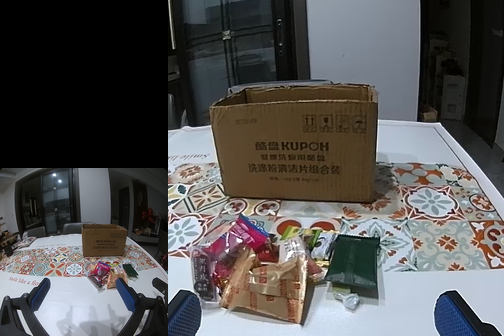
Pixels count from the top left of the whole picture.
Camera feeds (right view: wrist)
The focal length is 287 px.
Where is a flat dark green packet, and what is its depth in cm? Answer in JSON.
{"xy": [354, 266], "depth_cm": 29.1}
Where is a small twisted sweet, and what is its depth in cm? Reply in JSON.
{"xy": [351, 300], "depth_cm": 26.5}
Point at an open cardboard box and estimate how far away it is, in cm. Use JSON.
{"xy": [298, 148], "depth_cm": 37.9}
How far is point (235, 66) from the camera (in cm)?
154.0
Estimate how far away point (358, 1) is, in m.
1.18
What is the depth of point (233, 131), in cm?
37.7
